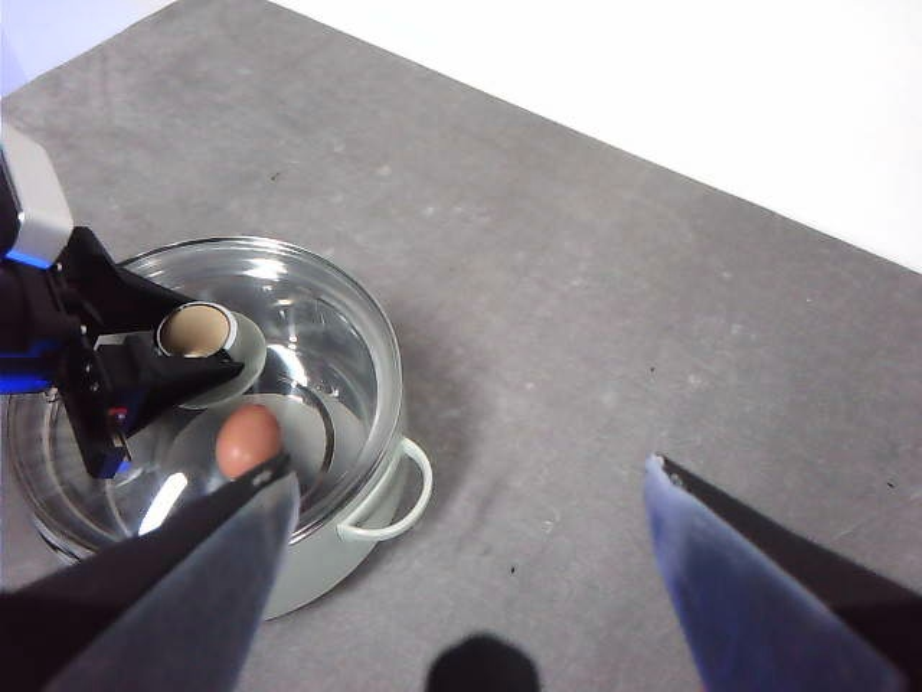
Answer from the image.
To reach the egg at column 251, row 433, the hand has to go left.
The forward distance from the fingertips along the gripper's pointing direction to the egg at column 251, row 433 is 28.5 centimetres.
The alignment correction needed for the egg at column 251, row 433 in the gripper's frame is 15.3 centimetres left and 14.9 centimetres down.
